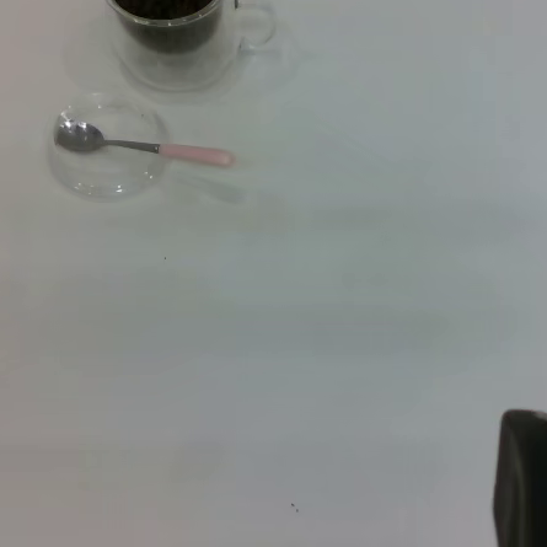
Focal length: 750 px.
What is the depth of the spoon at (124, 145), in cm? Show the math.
Actual size ~ 12.7 cm
Endpoints: (56, 132), (226, 166)
Size in the image = sqrt((226 - 56)**2 + (166 - 132)**2) = 173 px
Depth = focal length * actual size / size in the image = 750 * 12.7 / 173 = 55.1 cm
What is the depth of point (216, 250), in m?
0.514
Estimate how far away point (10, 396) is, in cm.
46.0
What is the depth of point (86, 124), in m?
0.558
